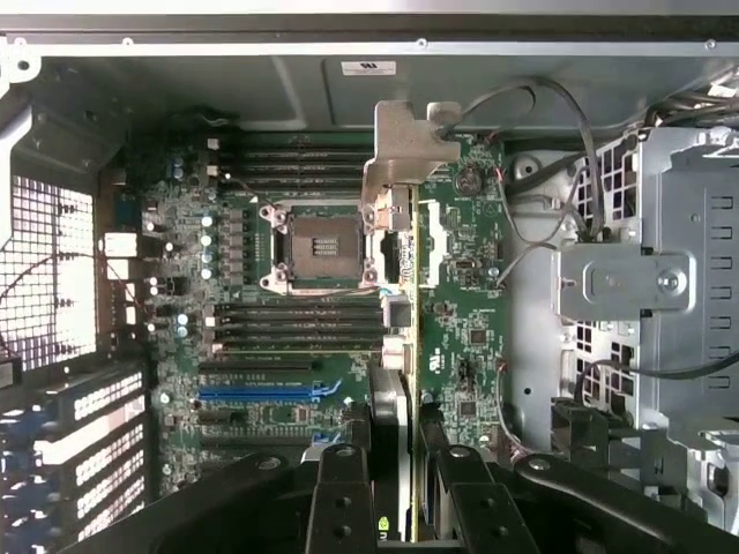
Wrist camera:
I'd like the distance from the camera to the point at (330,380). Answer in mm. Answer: 364 millimetres
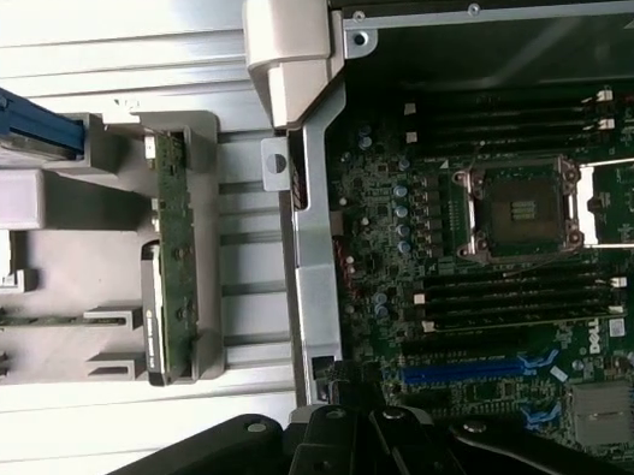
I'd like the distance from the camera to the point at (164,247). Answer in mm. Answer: 291 millimetres
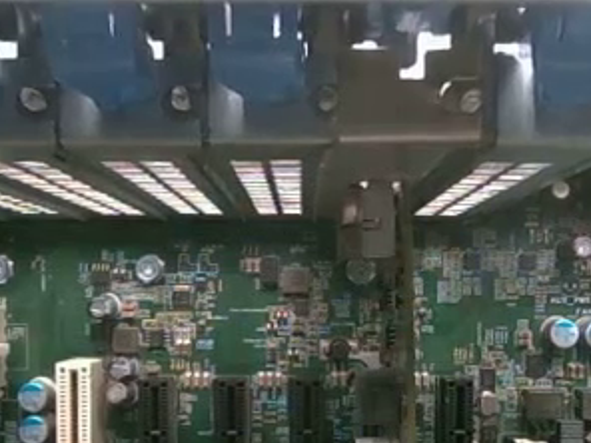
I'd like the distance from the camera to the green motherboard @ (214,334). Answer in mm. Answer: 218 millimetres
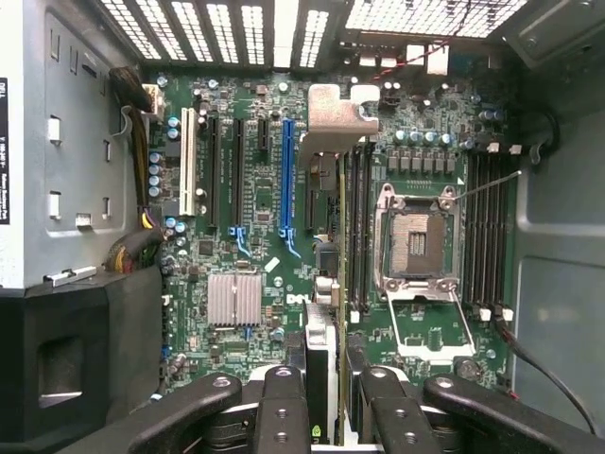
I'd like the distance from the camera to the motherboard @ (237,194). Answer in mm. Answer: 306 millimetres
